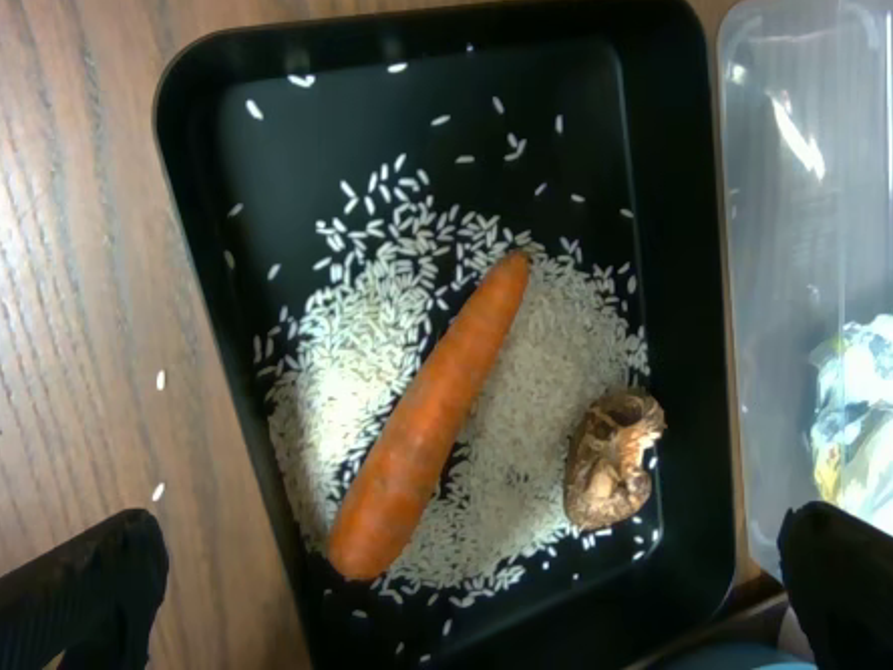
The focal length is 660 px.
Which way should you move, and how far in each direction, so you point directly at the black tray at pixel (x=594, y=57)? Right 4.7cm and up 4.8cm.
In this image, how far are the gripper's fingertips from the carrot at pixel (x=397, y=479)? About 14.4cm.
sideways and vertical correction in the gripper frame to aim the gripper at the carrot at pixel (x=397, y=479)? Left 2.7cm and down 8.6cm.
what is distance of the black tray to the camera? About 25.8cm.
